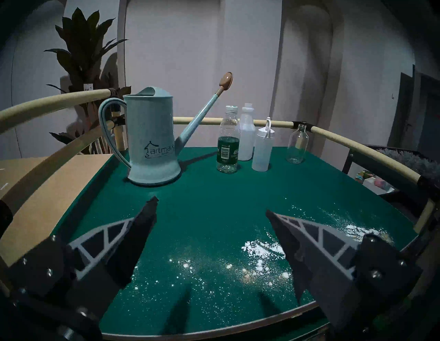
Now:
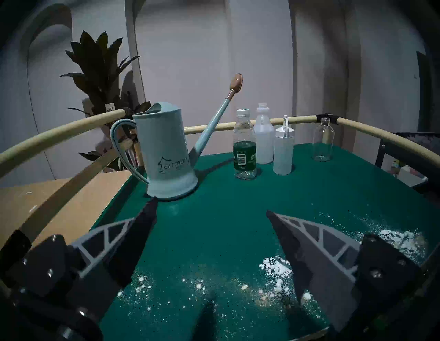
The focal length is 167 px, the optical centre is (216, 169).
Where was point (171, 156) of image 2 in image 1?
[159, 141]
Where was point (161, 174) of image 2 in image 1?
[147, 158]
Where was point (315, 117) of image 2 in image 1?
[292, 123]
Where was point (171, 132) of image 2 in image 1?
[162, 118]
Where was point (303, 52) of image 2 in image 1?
[287, 62]
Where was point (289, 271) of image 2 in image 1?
[268, 253]
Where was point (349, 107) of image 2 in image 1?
[321, 119]
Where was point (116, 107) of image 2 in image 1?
[96, 88]
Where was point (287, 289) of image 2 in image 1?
[267, 269]
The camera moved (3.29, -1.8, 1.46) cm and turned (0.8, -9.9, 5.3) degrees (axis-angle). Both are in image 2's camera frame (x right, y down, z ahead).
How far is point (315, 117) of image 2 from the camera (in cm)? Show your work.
In image 1: (292, 123)
Lens distortion: too large to triangulate
Estimated depth ≈ 62.0 cm
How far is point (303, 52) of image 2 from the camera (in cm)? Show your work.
In image 1: (287, 62)
Lens distortion: too large to triangulate
Estimated depth ≈ 141.9 cm
